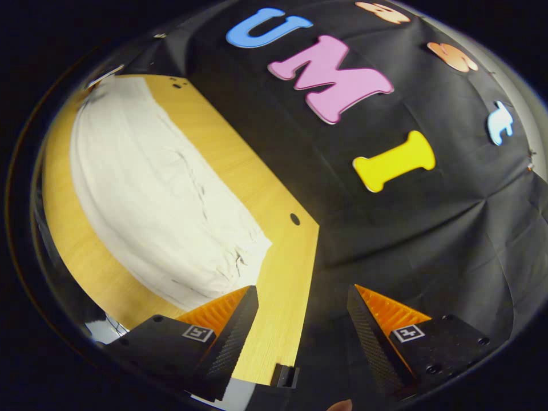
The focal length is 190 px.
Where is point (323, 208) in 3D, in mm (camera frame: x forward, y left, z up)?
(839, -234, -13)

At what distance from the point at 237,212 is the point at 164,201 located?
19.9 centimetres

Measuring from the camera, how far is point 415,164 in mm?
543

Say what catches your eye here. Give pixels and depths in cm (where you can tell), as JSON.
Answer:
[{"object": "dark clamp", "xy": [285, 373]}, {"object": "trousers", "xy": [154, 188], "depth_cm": 32.5}]

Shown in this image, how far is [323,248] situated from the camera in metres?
0.859

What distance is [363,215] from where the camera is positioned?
766 millimetres

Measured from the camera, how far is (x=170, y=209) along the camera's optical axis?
13.28 inches

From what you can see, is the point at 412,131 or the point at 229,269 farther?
the point at 412,131

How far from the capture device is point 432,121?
1.385 feet

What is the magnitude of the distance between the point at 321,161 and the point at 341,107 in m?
0.264

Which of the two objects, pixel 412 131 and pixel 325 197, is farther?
pixel 325 197

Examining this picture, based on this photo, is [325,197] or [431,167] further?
[325,197]

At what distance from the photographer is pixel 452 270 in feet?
1.516

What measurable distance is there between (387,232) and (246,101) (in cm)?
92.9

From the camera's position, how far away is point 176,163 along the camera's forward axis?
0.410 m

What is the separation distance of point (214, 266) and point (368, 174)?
0.651 meters

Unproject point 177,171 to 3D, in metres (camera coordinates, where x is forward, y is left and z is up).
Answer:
(0.399, 0.240, 0.093)

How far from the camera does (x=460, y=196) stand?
50.0 cm
